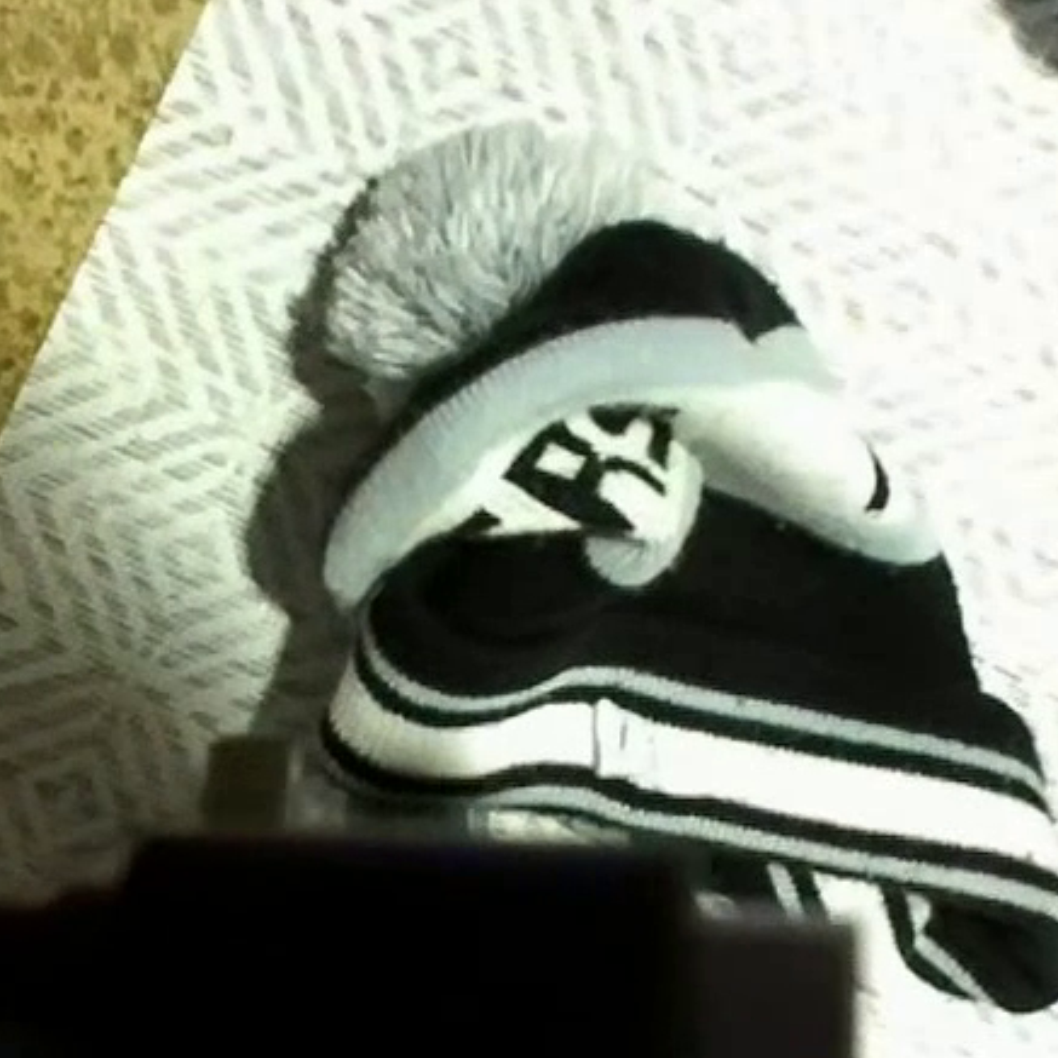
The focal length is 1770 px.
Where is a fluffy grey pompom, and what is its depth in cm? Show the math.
Position in the image: (478, 211)
Edge pixels: (322, 326), (612, 151)
Size in the image = √((612 − 322)² + (326 − 151)²) = 339 px
Actual size ≈ 7.4 cm
Distance from the camera = focal length × actual size / size in the image = 1770 × 7.4 / 339 = 38.6 cm
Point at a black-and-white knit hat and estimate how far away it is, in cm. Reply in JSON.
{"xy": [640, 575], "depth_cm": 35.5}
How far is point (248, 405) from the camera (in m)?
0.433
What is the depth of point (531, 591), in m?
0.363
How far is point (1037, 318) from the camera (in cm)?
43.9
